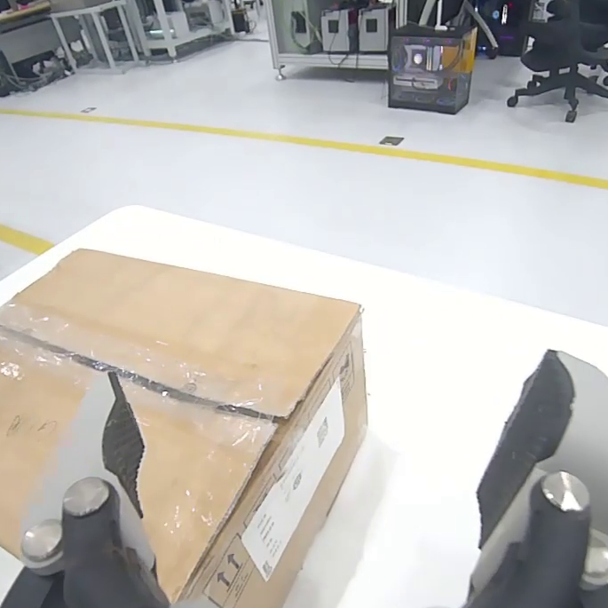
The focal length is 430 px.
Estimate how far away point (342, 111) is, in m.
2.739
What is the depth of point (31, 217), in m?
2.204
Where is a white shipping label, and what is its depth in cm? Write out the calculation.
Location: (284, 504)
Endpoints: (253, 561), (341, 394)
Apparent span = √((341 − 253)² + (561 − 394)²) = 189 px
True span ≈ 12.7 cm
Distance = focal length × true span / apparent span = 430 × 12.7 / 189 = 28.9 cm
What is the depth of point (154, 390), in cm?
28.5
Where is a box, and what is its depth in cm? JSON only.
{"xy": [245, 381], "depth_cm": 28.2}
